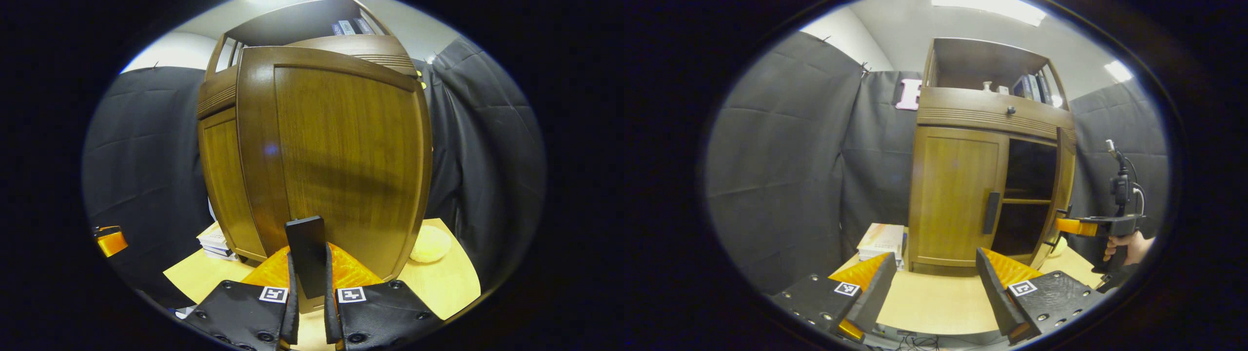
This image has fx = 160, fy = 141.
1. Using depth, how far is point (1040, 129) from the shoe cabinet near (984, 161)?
10 cm
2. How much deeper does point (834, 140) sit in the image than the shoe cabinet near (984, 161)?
16 cm
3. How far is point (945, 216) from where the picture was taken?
21 cm
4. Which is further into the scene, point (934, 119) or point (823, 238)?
point (823, 238)
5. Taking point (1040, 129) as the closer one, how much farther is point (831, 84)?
10 cm
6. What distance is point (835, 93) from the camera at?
31 cm
